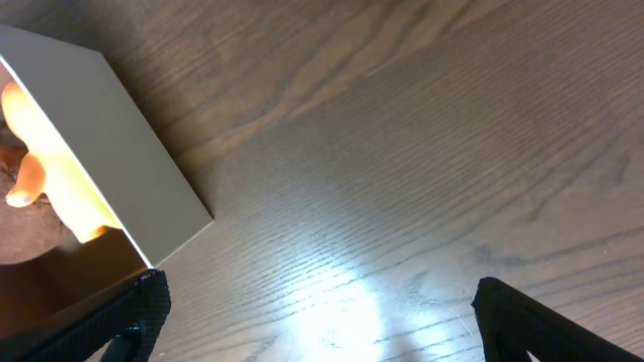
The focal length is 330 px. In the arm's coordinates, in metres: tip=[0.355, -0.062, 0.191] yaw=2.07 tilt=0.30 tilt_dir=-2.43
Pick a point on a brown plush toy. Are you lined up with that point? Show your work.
Brown plush toy: at (34, 231)
Where the gripper would land: (334, 188)
Error right in the picture ≈ -0.243 m
Error up in the picture ≈ -0.032 m
Picture right, in the arm's axes = (cos(yaw), sin(yaw)) = (cos(2.07), sin(2.07)) = (-0.479, 0.878)
Picture up, in the arm's axes = (-sin(yaw), cos(yaw)) = (-0.878, -0.479)
Move = error right × picture right + error up × picture up = -0.243 × (-0.479, 0.878) + (-0.032) × (-0.878, -0.479) = (0.144, -0.198) m
New position = tip + move = (0.355, -0.062) + (0.144, -0.198) = (0.499, -0.260) m
Length of the move = √(0.144² + (-0.198)²) = 0.245 m
Lined up (within 0.02 m)? 0.245 ≥ 0.02, so no
